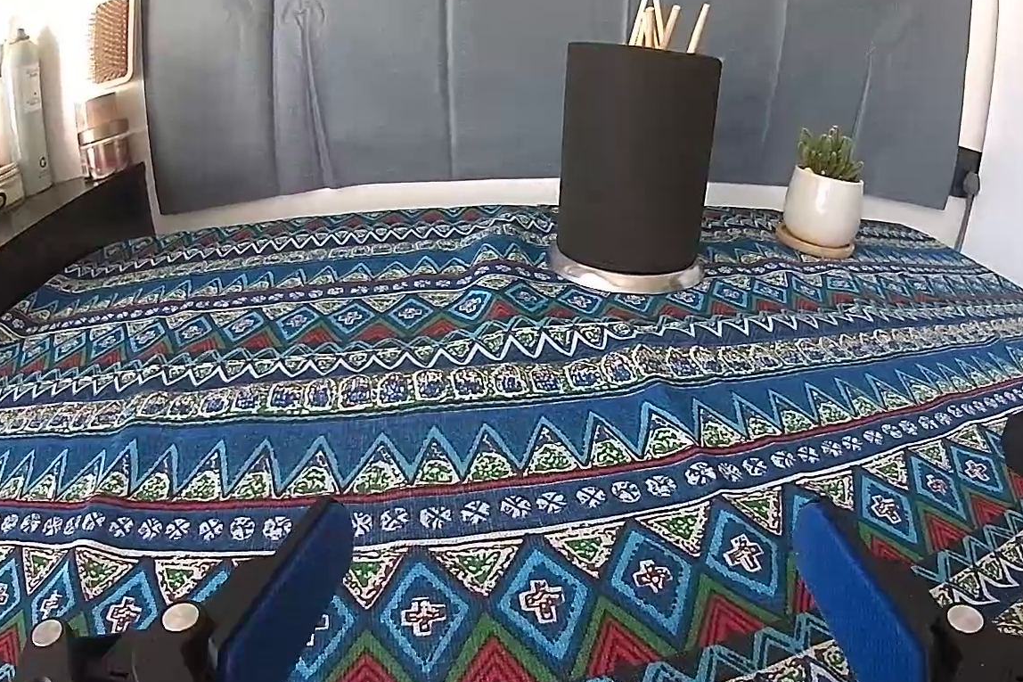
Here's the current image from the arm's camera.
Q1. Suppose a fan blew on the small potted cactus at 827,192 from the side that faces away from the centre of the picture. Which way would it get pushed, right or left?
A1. Left

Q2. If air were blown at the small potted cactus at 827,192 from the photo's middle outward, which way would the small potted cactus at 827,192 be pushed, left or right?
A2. Right

